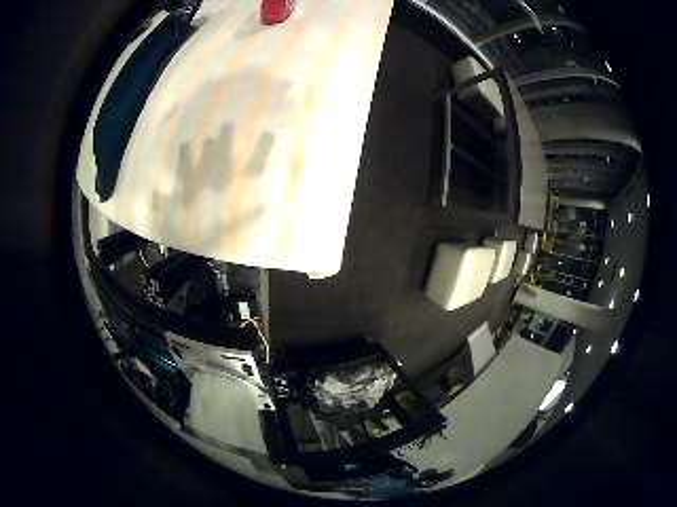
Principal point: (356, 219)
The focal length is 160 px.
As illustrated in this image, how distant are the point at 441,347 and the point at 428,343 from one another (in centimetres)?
49.6

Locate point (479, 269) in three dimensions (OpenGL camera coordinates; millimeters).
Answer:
(972, -476, -1049)

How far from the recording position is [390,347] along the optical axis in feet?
3.886

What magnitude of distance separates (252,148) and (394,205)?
3.059 ft

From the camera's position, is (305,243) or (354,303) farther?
(354,303)

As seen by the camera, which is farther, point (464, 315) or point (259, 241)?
point (464, 315)

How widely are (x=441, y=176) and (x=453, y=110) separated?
2.198 feet

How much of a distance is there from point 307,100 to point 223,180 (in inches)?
5.65

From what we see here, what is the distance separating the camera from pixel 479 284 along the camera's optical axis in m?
1.099

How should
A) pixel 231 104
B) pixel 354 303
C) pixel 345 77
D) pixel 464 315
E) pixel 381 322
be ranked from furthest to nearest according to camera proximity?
pixel 464 315, pixel 381 322, pixel 354 303, pixel 345 77, pixel 231 104

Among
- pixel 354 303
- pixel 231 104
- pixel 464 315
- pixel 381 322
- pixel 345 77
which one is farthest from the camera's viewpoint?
pixel 464 315

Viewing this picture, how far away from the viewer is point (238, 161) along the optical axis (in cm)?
15.1

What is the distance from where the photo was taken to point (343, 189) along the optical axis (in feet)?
0.672

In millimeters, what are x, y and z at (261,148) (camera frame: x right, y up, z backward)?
(-114, 72, -161)

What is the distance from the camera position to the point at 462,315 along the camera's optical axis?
165.2cm

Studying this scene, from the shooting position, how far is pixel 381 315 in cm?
108.2

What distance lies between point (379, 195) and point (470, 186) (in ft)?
3.428

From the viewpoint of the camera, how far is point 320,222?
0.197 metres

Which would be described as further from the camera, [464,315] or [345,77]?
[464,315]

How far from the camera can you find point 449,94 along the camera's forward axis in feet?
3.038

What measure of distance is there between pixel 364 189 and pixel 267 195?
0.778 m

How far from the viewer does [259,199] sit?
0.544ft

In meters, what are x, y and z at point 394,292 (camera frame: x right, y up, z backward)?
(0.266, -0.614, -1.098)
